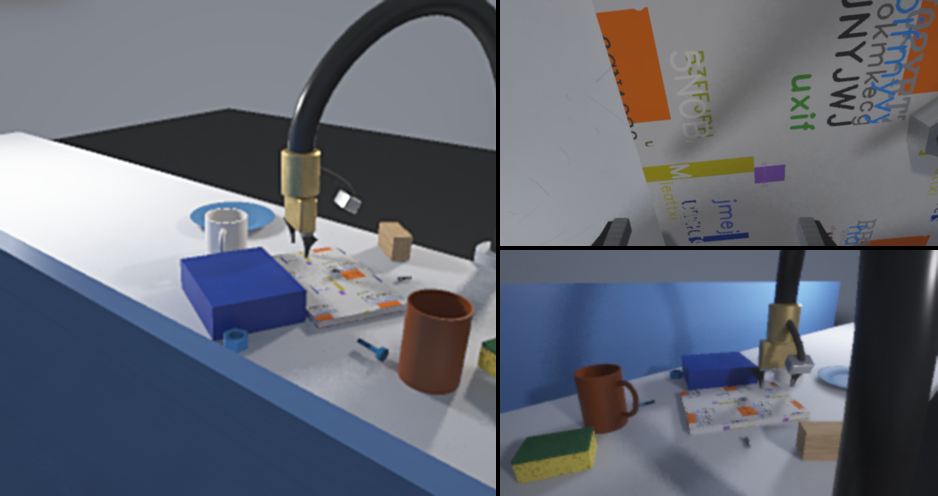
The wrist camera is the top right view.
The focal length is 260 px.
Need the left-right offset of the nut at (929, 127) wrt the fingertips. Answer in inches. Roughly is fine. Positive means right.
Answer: 3
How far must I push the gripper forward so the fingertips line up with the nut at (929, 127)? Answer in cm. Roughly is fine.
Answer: 1
